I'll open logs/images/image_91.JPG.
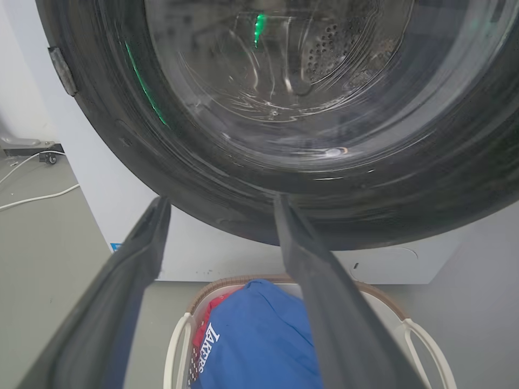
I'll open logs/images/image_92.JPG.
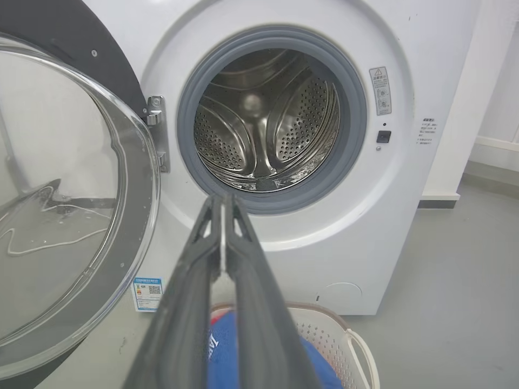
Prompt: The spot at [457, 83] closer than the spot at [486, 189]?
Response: Yes

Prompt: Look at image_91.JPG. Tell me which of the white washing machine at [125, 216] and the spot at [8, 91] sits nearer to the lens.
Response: The white washing machine at [125, 216]

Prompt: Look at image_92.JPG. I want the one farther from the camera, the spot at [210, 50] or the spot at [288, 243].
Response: The spot at [288, 243]

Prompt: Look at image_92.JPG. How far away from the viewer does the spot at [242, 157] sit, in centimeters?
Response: 89.4 centimetres

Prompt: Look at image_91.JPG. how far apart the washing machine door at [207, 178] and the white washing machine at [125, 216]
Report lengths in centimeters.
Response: 17.7 centimetres

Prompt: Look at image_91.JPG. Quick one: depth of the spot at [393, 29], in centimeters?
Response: 29.6 centimetres

